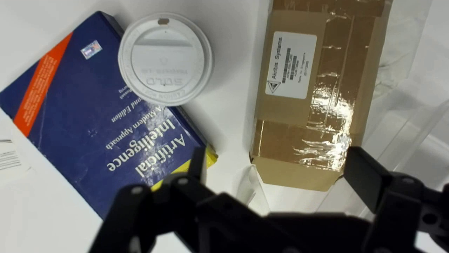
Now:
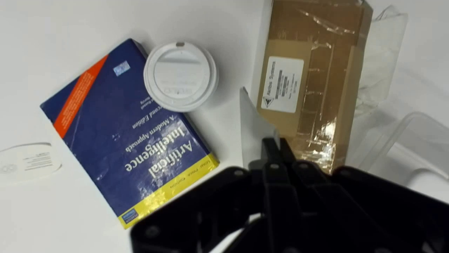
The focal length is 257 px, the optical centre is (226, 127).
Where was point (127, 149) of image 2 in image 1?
[107, 146]
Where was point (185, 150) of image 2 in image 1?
[177, 145]
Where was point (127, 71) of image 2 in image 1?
[98, 53]
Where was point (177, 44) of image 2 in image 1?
[160, 21]
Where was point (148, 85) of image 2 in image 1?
[125, 75]
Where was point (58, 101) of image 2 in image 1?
[16, 92]
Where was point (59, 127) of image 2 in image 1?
[20, 124]
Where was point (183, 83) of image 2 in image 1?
[170, 71]
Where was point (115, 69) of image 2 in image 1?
[83, 50]
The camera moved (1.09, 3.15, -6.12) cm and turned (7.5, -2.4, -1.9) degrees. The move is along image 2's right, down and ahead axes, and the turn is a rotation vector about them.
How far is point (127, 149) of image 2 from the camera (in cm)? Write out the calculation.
Same point in image 1: (107, 146)
Lens distortion: small
Without the rotation = (107, 146) rotated by (-7.5, 2.4, 1.9) degrees = (117, 176)
Parallax in y = 176 - 149 = 27 px
Pixels from centre = 176 - 127 = 49 px
Depth = (focal length * move down - pixels from centre * move ahead) / parallax = (257 * 3.15 - 49 * (-6.12)) / 27 = (809.55 - (-299.88)) / 27 = 1109.43 / 27 = 41.1 cm
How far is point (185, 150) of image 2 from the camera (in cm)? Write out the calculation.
Same point in image 1: (177, 145)
Lens distortion: small
Without the rotation = (177, 145) rotated by (-7.5, 2.4, 1.9) degrees = (186, 178)
Parallax in y = 178 - 150 = 28 px
Pixels from centre = 178 - 127 = 51 px
Depth = (focal length * move down - pixels from centre * move ahead) / parallax = (257 * 3.15 - 51 * (-6.12)) / 28 = (809.55 - (-312.12)) / 28 = 1121.67 / 28 = 40.1 cm
